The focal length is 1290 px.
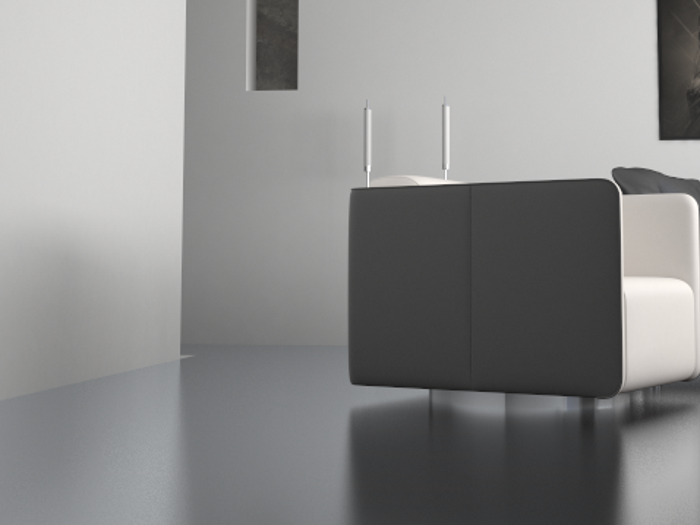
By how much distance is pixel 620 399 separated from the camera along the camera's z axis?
3930 mm

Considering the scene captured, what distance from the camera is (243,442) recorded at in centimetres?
300

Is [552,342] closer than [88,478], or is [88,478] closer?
[88,478]

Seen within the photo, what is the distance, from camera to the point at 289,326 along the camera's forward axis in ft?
24.6

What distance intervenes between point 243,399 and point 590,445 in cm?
141

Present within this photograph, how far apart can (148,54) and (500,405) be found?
254 cm

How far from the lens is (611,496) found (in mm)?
2258

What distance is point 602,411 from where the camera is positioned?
3710 mm

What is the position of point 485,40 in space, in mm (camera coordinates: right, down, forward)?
(784, -1288, 7370)

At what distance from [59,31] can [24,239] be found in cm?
78

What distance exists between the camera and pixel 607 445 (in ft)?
9.69

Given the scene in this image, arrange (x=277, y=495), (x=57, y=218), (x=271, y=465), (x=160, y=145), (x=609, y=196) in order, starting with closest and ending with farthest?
(x=277, y=495) → (x=271, y=465) → (x=609, y=196) → (x=57, y=218) → (x=160, y=145)

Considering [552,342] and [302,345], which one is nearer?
[552,342]

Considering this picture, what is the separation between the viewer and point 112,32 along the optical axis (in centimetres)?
504

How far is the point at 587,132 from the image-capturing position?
23.9 ft

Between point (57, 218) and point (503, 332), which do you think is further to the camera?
point (57, 218)

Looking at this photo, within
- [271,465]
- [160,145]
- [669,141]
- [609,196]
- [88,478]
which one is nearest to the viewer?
[88,478]

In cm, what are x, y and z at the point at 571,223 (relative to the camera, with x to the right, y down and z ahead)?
(63, -11, 364)

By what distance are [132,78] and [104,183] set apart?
57 cm

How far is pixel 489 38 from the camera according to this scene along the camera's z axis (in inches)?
290

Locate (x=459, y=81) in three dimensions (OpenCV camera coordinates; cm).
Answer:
(63, -105, 739)

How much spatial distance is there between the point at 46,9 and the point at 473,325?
182cm

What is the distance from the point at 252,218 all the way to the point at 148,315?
2006 millimetres
